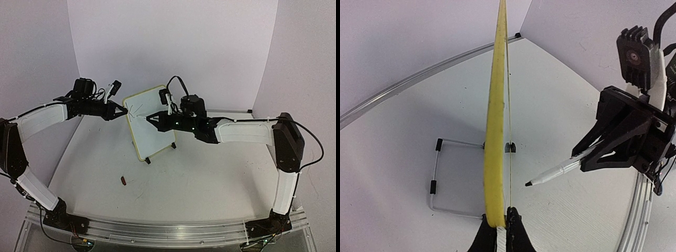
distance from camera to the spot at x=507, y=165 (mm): 388
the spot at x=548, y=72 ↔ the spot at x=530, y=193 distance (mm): 470
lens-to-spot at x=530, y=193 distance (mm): 362
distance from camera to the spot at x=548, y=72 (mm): 657
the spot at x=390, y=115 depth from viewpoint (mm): 370
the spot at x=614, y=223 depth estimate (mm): 360
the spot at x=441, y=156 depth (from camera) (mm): 355
